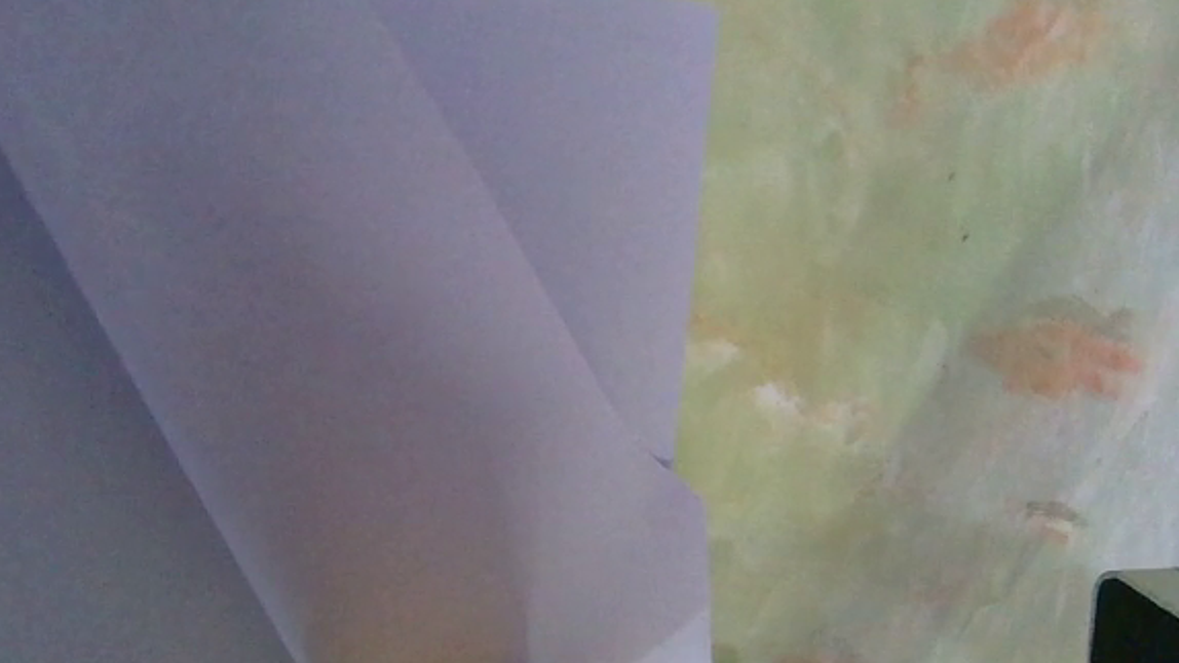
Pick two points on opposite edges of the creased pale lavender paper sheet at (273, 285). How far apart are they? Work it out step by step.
Real size ~ 3.3 cm
Endpoints: (131, 368), (473, 169)
Apparent size = sqrt((473 - 131)**2 + (368 - 169)**2) = 396 px
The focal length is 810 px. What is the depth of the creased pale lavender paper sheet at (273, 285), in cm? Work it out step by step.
Depth = focal length * real size / apparent size = 810 * 3.3 / 396 = 6.8 cm
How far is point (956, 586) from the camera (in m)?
0.21
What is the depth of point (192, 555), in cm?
7.1
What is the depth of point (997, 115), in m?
0.16
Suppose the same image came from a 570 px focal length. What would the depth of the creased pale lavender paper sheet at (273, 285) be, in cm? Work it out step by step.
Depth = focal length * real size / apparent size = 570 * 3.3 / 396 = 4.8 cm
